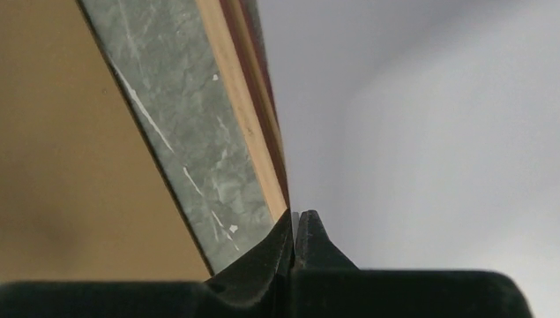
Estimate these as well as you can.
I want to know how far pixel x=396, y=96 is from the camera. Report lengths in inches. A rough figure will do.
The depth of pixel x=396, y=96 is 9 in.

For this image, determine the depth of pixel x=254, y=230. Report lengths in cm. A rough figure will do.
Pixel x=254, y=230 lies at roughly 31 cm from the camera.

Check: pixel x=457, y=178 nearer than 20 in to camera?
Yes

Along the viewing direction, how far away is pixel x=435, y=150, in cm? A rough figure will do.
From the lens, pixel x=435, y=150 is about 23 cm away.

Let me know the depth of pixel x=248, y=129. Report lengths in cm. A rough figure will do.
The camera sees pixel x=248, y=129 at a depth of 25 cm.

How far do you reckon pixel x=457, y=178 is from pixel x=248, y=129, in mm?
Pixel x=457, y=178 and pixel x=248, y=129 sit about 135 mm from each other.

